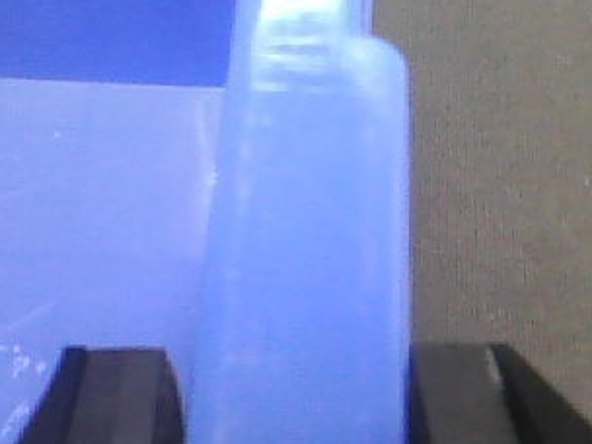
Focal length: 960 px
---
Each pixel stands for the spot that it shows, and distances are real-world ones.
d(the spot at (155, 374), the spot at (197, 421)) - 9 mm
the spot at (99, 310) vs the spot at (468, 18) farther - the spot at (468, 18)
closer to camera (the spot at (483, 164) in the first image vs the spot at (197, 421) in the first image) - the spot at (197, 421) in the first image
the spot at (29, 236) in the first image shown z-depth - 301 mm
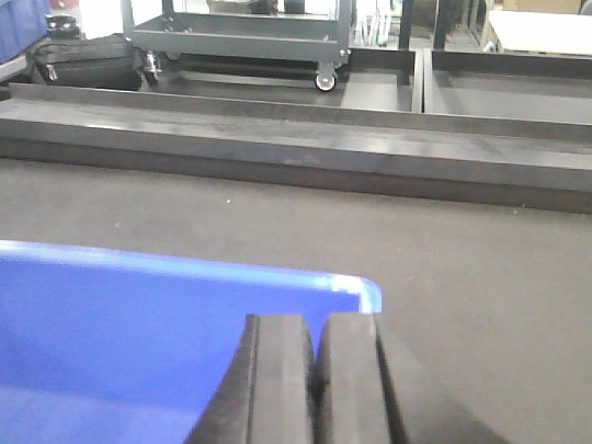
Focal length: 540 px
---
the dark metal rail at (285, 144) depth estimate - 917 mm
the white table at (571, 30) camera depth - 2234 mm
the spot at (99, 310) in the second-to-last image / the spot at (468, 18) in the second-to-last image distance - 332 mm
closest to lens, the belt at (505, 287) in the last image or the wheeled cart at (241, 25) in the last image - the belt
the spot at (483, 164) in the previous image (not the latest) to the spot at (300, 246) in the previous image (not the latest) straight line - 402 mm
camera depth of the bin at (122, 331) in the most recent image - 510 mm
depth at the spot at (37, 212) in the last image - 879 mm
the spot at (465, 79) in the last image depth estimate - 1741 mm
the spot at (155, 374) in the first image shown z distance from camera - 105 mm
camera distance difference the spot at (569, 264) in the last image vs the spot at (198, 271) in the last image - 298 mm
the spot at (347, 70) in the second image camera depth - 1748 mm
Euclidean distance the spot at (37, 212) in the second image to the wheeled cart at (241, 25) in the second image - 1213 mm
